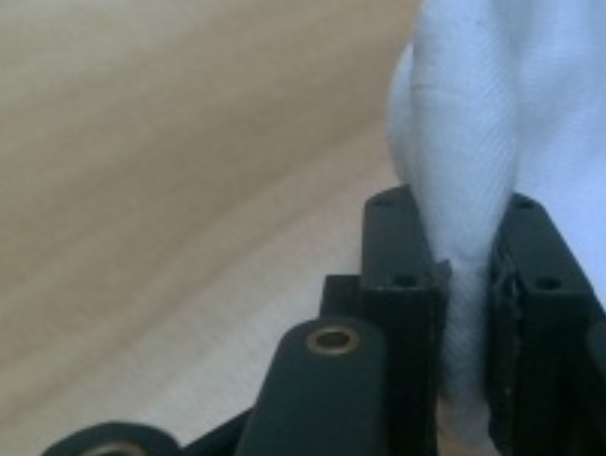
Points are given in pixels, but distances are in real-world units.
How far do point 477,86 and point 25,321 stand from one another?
98mm

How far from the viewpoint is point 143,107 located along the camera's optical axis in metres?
0.162

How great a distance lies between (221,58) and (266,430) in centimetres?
12.5

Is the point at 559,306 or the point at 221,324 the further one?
the point at 221,324

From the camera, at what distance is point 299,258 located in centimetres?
14.3

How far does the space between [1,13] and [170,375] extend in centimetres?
10.5

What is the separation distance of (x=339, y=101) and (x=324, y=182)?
0.024 metres

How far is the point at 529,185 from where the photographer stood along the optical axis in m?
0.133

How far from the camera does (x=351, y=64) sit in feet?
0.554

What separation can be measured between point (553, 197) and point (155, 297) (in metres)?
0.086

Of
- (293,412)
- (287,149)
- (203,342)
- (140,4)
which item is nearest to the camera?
(293,412)

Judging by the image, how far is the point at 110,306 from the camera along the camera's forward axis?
13.8 centimetres

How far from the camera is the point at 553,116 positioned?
0.137 meters

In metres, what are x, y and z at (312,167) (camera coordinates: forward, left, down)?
(0.154, -0.003, -0.014)

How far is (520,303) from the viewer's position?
79mm

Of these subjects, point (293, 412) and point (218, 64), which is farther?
point (218, 64)

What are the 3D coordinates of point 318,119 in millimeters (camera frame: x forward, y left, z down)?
(161, -4, -26)

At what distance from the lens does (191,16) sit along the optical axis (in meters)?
0.176

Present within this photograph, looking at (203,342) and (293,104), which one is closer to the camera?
(203,342)

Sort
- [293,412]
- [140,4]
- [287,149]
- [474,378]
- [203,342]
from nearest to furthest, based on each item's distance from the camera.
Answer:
[293,412] < [474,378] < [203,342] < [287,149] < [140,4]

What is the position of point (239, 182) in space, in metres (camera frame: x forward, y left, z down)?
(0.152, 0.013, -0.010)

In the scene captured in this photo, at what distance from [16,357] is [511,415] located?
97mm

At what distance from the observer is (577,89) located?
0.141 metres
